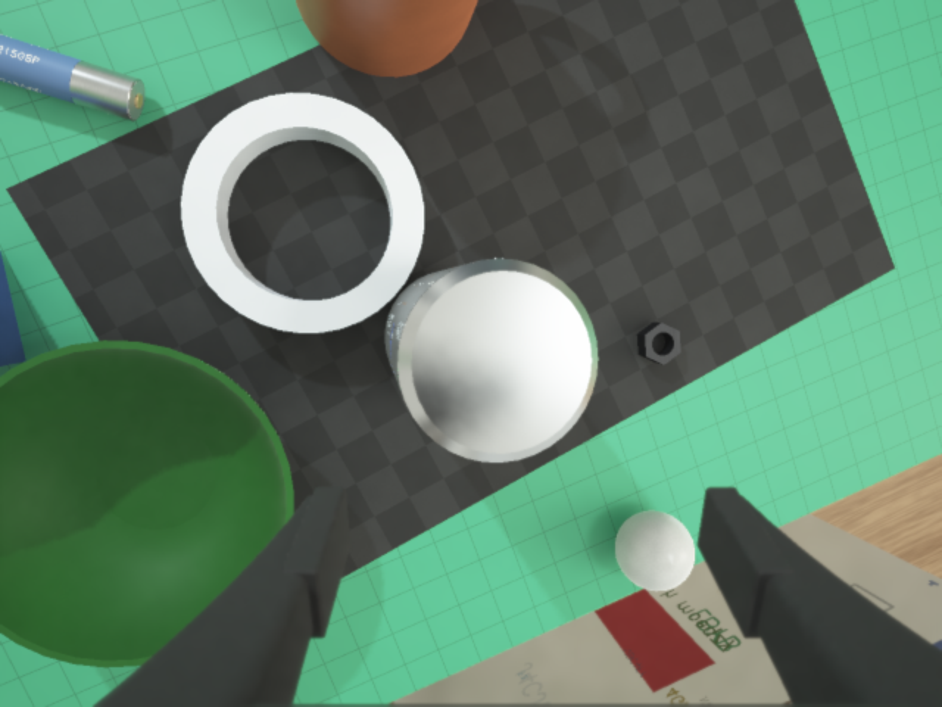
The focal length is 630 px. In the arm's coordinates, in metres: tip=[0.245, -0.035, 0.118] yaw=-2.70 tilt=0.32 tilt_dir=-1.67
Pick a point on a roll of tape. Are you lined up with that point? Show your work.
Roll of tape: pixel (256, 139)
Going straight down, the gripper lands at: (460, 428)
Offset right in the picture ≈ -0.074 m
Offset up in the picture ≈ 0.109 m
Picture right, in the arm's axes = (cos(yaw), sin(yaw)) = (cos(-2.70), sin(-2.70)) = (-0.904, -0.427)
Picture up, in the arm's axes = (-sin(yaw), cos(yaw)) = (0.427, -0.904)
Move = offset right × picture right + offset up × picture up = -0.074 × (-0.904, -0.427) + 0.109 × (0.427, -0.904) = (0.113, -0.067) m
New position = tip + move = (0.245, -0.035) + (0.113, -0.067) = (0.358, -0.102) m
Length of the move = √(0.113² + (-0.067)²) = 0.131 m
Lined up (within 0.02 m)? 0.131 ≥ 0.02, so no
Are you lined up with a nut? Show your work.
Nut: pixel (668, 346)
Going straight down, the gripper lands at: (460, 428)
Offset right in the picture ≈ 0.129 m
Offset up in the picture ≈ 0.014 m
Picture right, in the arm's axes = (cos(yaw), sin(yaw)) = (cos(-2.70), sin(-2.70)) = (-0.904, -0.427)
Picture up, in the arm's axes = (-sin(yaw), cos(yaw)) = (0.427, -0.904)
Move = offset right × picture right + offset up × picture up = 0.129 × (-0.904, -0.427) + 0.014 × (0.427, -0.904) = (-0.111, -0.068) m
New position = tip + move = (0.245, -0.035) + (-0.111, -0.068) = (0.134, -0.103) m
Length of the move = √((-0.111)² + (-0.068)²) = 0.130 m
Lined up (within 0.02 m)? 0.130 ≥ 0.02, so no
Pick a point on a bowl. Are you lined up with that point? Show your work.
Bowl: pixel (127, 497)
Going straight down, the gripper lands at: (460, 428)
Offset right in the picture ≈ -0.140 m
Offset up in the picture ≈ -0.053 m
Picture right, in the arm's axes = (cos(yaw), sin(yaw)) = (cos(-2.70), sin(-2.70)) = (-0.904, -0.427)
Picture up, in the arm's axes = (-sin(yaw), cos(yaw)) = (0.427, -0.904)
Move = offset right × picture right + offset up × picture up = -0.140 × (-0.904, -0.427) + (-0.053) × (0.427, -0.904) = (0.104, 0.108) m
New position = tip + move = (0.245, -0.035) + (0.104, 0.108) = (0.349, 0.073) m
Length of the move = √(0.104² + 0.108²) = 0.150 m
Lined up (within 0.02 m)? 0.150 ≥ 0.02, so no
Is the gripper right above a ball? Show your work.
Ball: pixel (654, 550)
Going straight down, the gripper lands at: (460, 428)
Offset right in the picture ≈ 0.109 m
Offset up in the picture ≈ -0.083 m
Picture right, in the arm's axes = (cos(yaw), sin(yaw)) = (cos(-2.70), sin(-2.70)) = (-0.904, -0.427)
Picture up, in the arm's axes = (-sin(yaw), cos(yaw)) = (0.427, -0.904)
Move = offset right × picture right + offset up × picture up = 0.109 × (-0.904, -0.427) + (-0.083) × (0.427, -0.904) = (-0.134, 0.028) m
New position = tip + move = (0.245, -0.035) + (-0.134, 0.028) = (0.111, -0.007) m
Length of the move = √((-0.134)² + 0.028²) = 0.137 m
Lined up (within 0.02 m)? 0.137 ≥ 0.02, so no
